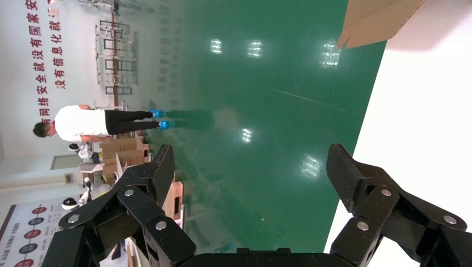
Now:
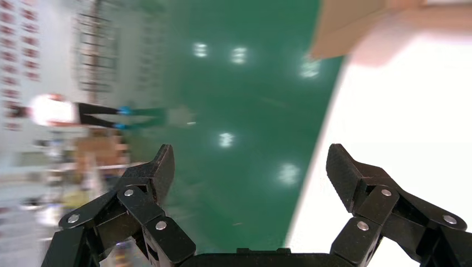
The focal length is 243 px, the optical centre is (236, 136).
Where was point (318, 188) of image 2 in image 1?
hidden
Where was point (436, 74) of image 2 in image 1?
out of view
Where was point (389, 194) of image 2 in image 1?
on the gripper
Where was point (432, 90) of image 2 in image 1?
out of view
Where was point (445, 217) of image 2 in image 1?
on the gripper
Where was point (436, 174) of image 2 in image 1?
out of view
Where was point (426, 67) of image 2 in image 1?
out of view
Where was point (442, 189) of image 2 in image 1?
out of view
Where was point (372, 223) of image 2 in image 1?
on the gripper
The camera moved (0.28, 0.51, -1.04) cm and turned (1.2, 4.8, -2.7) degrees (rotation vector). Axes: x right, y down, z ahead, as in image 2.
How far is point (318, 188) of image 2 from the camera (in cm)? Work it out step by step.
Match in image 1: hidden, so can't triangulate
Depth by eye: about 35.2 cm
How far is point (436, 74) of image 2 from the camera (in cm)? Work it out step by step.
Match in image 1: out of view, so can't triangulate
Depth by eye: about 23.6 cm
